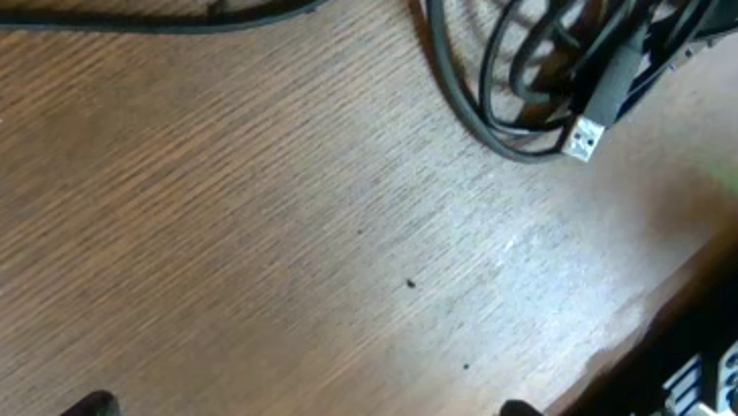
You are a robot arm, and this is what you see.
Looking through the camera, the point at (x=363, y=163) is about 18.8 centimetres away.
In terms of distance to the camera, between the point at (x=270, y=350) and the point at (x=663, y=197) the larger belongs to the point at (x=663, y=197).
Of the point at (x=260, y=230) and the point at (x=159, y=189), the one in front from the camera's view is the point at (x=159, y=189).
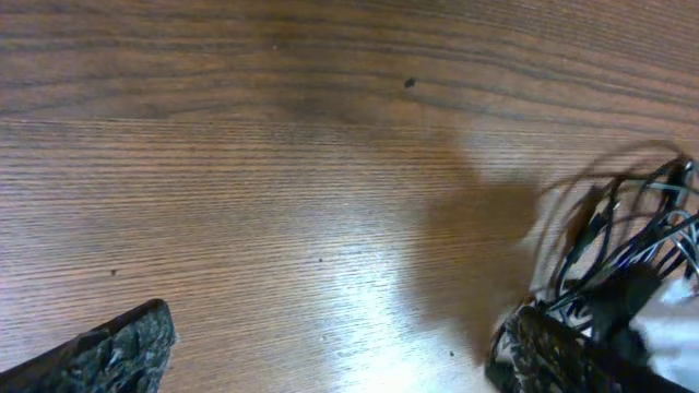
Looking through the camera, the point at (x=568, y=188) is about 21.5 centimetres away.
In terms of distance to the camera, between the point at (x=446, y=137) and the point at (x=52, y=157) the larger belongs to the point at (x=446, y=137).
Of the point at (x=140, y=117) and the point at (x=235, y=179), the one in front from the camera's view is the point at (x=140, y=117).
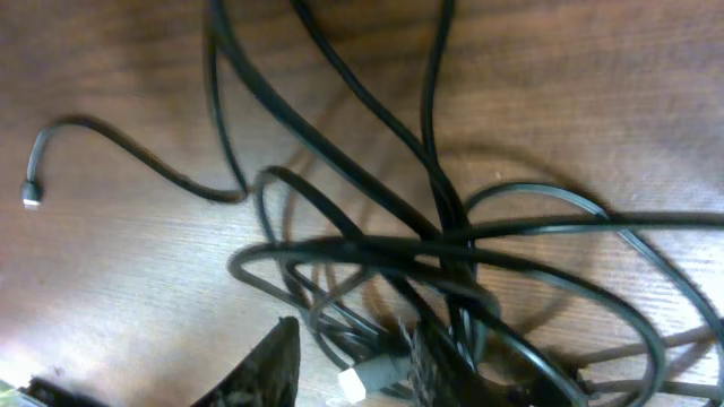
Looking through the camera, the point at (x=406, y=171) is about 13.0 centimetres away.
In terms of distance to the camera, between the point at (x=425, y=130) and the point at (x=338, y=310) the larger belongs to the point at (x=338, y=310).
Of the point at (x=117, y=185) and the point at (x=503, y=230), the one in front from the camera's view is the point at (x=503, y=230).
